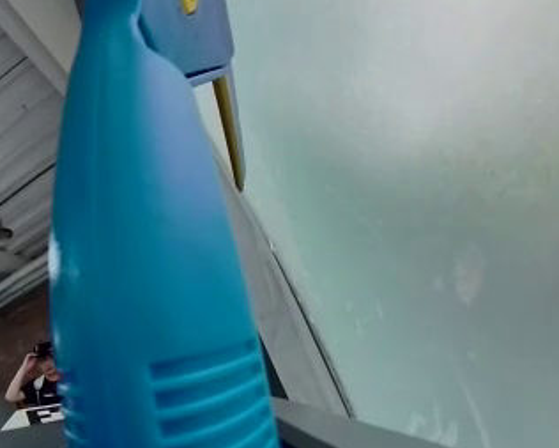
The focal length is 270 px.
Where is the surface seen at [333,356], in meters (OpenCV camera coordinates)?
(0.061, 0.135, 0.267)

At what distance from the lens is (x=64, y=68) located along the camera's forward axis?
3.079 ft

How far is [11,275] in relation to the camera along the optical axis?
1.917m

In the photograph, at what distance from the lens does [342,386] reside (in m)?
0.259

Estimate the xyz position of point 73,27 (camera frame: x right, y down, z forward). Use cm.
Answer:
(-81.3, -90.0, 82.5)

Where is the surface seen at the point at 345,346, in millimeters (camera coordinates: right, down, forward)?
(72, 122, 266)

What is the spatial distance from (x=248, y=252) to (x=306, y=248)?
65 mm

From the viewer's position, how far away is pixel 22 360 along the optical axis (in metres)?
1.778

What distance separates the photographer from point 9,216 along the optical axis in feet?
5.208

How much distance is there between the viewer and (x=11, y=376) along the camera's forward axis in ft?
5.533

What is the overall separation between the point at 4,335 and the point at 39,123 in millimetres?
2517

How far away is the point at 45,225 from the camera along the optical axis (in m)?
1.959

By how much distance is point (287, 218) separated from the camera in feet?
1.028

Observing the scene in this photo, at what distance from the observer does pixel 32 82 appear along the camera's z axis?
3.418ft
